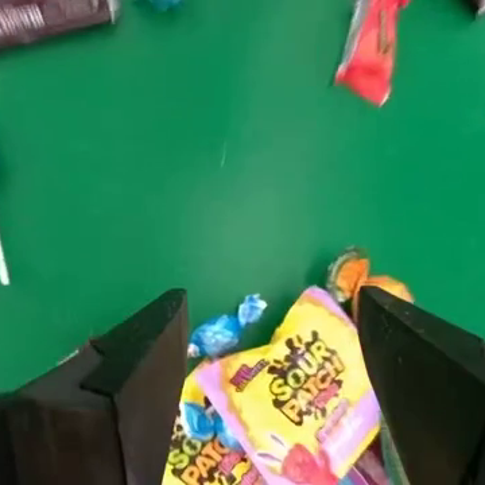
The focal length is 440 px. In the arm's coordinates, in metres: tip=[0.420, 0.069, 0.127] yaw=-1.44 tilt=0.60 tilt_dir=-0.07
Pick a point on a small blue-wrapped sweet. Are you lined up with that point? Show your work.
Small blue-wrapped sweet: at (217, 336)
Spot straight below the gripper: (220, 330)
Offset right in the picture ~ -0.001 m
Offset up in the picture ~ -0.003 m
Picture right, in the arm's axes = (cos(yaw), sin(yaw)) = (cos(-1.44), sin(-1.44)) = (0.130, -0.991)
Picture up, in the arm's axes = (-sin(yaw), cos(yaw)) = (0.991, 0.130)
Move = offset right * picture right + offset up * picture up = -0.001 * (0.130, -0.991) + (-0.003) * (0.991, 0.130) = (-0.003, 0.001) m
Goal = tip + move = (0.420, 0.069) + (-0.003, 0.001) = (0.417, 0.070) m
Length of the move = sqrt((-0.003)**2 + 0.001**2) = 0.003 m
Lined up (within 0.02 m)? 0.003 < 0.02, so yes
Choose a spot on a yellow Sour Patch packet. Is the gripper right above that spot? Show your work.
Yellow Sour Patch packet: at (288, 391)
Spot straight below the gripper: (220, 330)
Offset right in the picture ~ 0.030 m
Offset up in the picture ~ -0.028 m
Picture right, in the arm's axes = (cos(yaw), sin(yaw)) = (cos(-1.44), sin(-1.44)) = (0.130, -0.991)
Picture up, in the arm's axes = (-sin(yaw), cos(yaw)) = (0.991, 0.130)
Move = offset right * picture right + offset up * picture up = 0.030 * (0.130, -0.991) + (-0.028) * (0.991, 0.130) = (-0.024, -0.033) m
Goal = tip + move = (0.420, 0.069) + (-0.024, -0.033) = (0.396, 0.036) m
Length of the move = sqrt((-0.024)**2 + (-0.033)**2) = 0.041 m
Lined up (within 0.02 m)? 0.041 >= 0.02, so no
